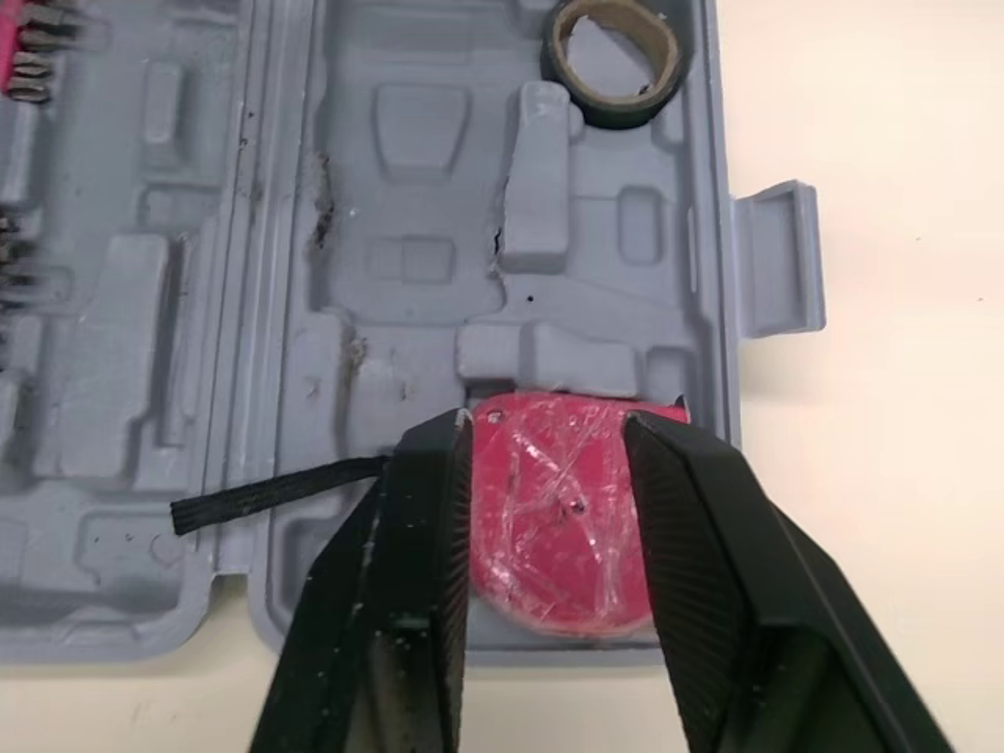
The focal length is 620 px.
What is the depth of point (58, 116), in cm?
16.9
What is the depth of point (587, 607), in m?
0.146
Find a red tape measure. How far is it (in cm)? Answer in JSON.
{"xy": [557, 518], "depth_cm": 14.8}
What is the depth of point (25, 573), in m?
0.153
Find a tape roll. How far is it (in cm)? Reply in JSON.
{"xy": [618, 105], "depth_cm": 17.4}
